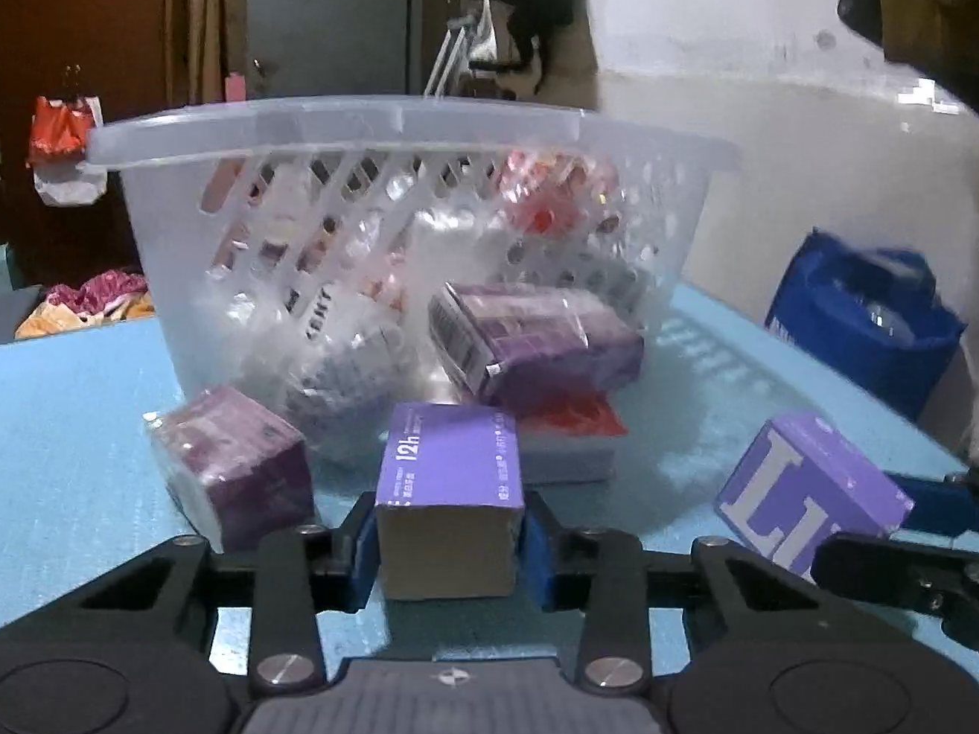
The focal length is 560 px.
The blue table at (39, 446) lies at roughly 8 inches from the camera.
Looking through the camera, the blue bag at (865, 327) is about 19 inches away.
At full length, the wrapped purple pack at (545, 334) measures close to 3 inches.
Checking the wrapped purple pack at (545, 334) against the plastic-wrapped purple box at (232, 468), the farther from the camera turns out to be the wrapped purple pack.
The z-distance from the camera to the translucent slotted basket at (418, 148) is 7 inches.
